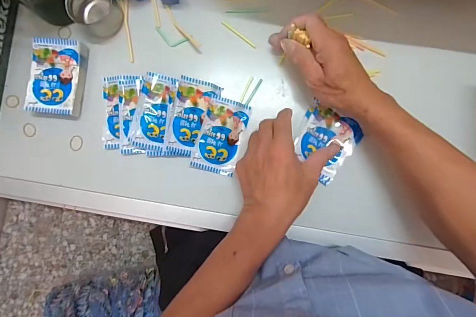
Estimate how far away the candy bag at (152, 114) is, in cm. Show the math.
Endpoints: (159, 74), (143, 152)
Physical size: about 10.9 cm
Size in the image = sqrt((159 - 143)^2 + (152 - 74)^2) = 80 px
Focal length: about 320 px
Depth = focal length * physical size / size in the image = 320 * 10.9 / 80 = 43.6 cm
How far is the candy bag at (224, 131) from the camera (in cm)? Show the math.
Endpoints: (234, 100), (210, 172)
Physical size: about 10.4 cm
Size in the image = sqrt((234 - 210)^2 + (172 - 100)^2) = 76 px
Depth = focal length * physical size / size in the image = 320 * 10.4 / 76 = 43.8 cm
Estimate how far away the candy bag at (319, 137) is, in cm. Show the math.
Endpoints: (358, 123), (319, 182)
Physical size: about 9.8 cm
Size in the image = sqrt((358 - 319)^2 + (182 - 123)^2) = 71 px
Depth = focal length * physical size / size in the image = 320 * 9.8 / 71 = 44.2 cm
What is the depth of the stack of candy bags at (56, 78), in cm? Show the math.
Endpoints: (61, 38), (52, 116)
Physical size: about 11.1 cm
Size in the image = sqrt((61 - 52)^2 + (116 - 38)^2) = 79 px
Depth = focal length * physical size / size in the image = 320 * 11.1 / 79 = 45.0 cm
